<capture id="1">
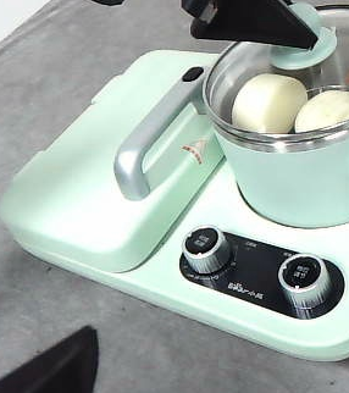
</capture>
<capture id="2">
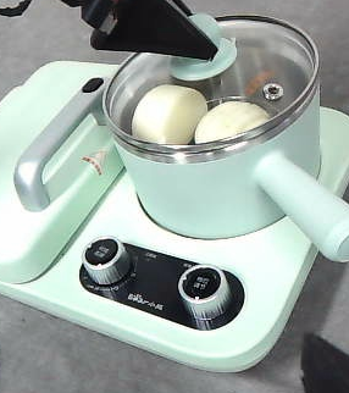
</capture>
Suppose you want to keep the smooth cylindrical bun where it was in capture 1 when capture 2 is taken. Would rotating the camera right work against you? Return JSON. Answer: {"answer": "yes"}
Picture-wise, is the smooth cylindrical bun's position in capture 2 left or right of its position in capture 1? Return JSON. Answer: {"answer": "left"}
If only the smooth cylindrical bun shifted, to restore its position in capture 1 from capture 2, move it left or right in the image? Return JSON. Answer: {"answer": "right"}
